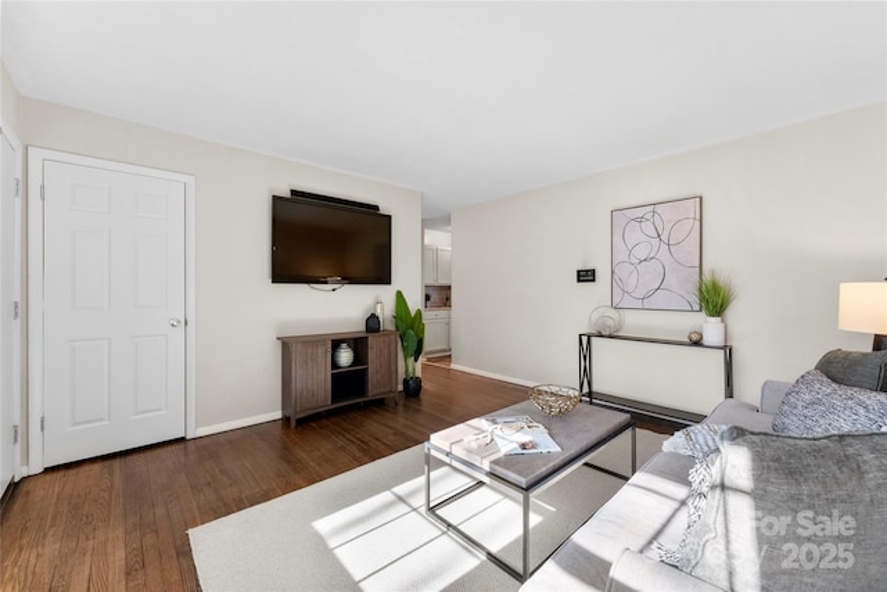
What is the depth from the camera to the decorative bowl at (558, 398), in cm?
211.9
